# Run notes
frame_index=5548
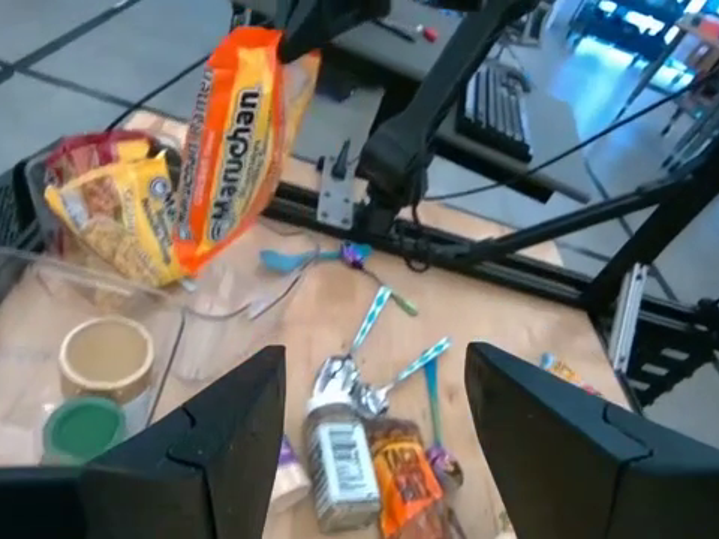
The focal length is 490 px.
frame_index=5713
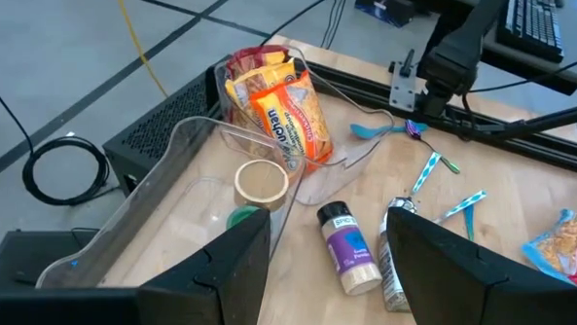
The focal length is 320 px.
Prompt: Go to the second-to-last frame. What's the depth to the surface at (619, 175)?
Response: 3.519 meters.

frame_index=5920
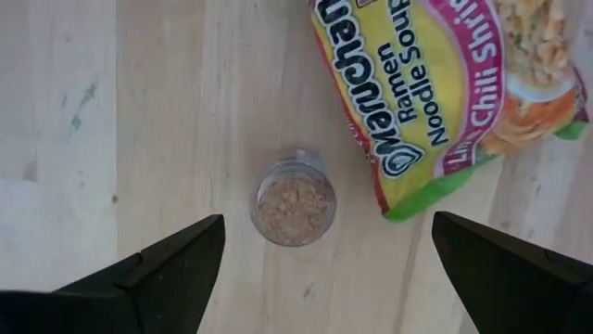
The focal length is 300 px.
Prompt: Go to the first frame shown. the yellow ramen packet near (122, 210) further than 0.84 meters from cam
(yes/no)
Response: No.

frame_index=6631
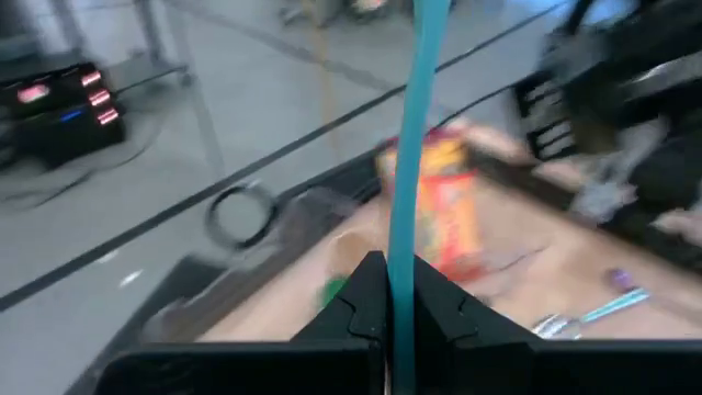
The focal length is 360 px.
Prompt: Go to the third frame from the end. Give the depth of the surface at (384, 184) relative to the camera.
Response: 0.510 meters.

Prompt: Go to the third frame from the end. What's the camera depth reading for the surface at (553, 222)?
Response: 0.500 meters.

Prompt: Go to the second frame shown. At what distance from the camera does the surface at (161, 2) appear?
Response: 2.577 meters.

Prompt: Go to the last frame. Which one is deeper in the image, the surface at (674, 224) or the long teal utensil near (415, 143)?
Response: The surface at (674, 224).

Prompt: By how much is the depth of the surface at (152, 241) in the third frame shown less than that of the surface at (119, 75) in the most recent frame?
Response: 2.307 meters.

